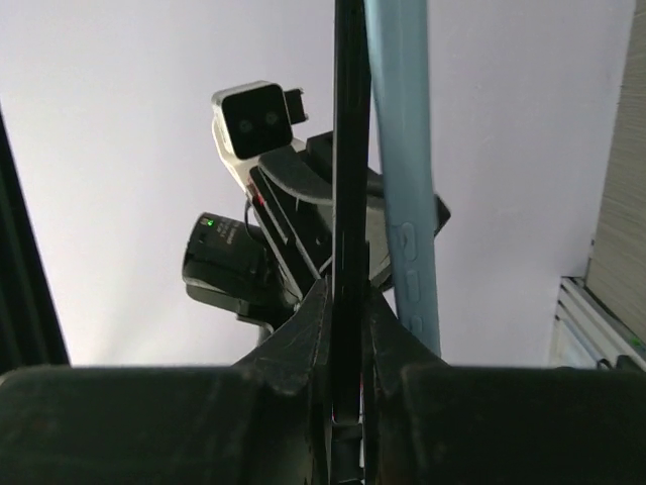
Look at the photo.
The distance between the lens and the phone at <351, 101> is 0.103 m.
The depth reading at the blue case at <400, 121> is 0.102 m.
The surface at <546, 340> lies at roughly 0.748 m from the camera.
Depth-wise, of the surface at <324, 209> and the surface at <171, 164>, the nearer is the surface at <324, 209>.
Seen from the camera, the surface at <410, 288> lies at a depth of 0.117 m.
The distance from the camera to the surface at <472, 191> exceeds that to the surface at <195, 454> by 0.653 m.
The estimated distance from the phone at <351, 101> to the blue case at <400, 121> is 0.012 m.
